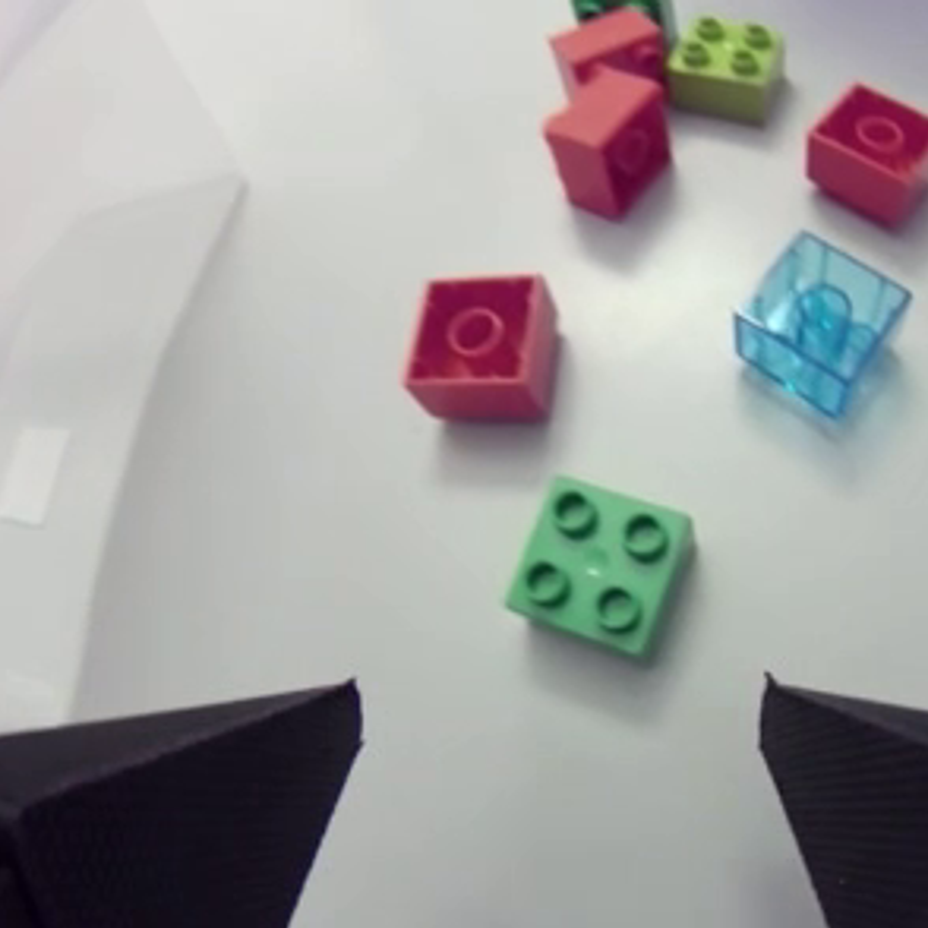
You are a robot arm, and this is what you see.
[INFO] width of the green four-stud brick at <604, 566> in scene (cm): 3.3
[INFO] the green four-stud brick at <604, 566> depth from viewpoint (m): 0.152
